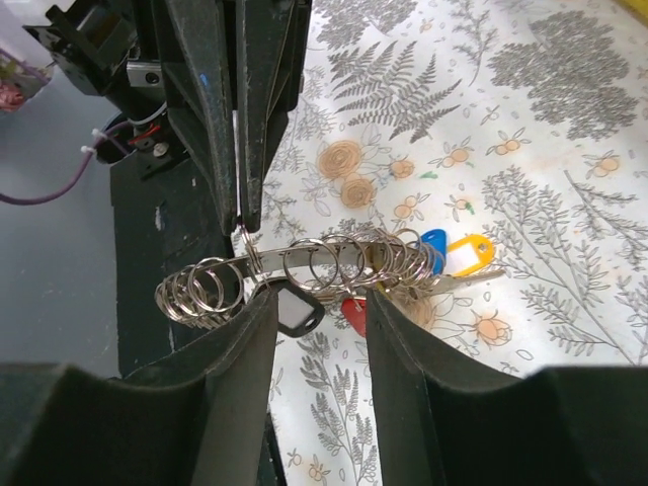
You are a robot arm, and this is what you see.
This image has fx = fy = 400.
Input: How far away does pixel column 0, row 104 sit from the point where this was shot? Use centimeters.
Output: 63
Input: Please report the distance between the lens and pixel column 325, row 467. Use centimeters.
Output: 24
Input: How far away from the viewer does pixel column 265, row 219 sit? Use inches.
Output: 13
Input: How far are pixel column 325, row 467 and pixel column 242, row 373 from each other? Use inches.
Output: 7
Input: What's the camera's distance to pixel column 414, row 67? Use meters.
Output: 0.35
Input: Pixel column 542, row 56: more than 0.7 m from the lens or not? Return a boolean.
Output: False
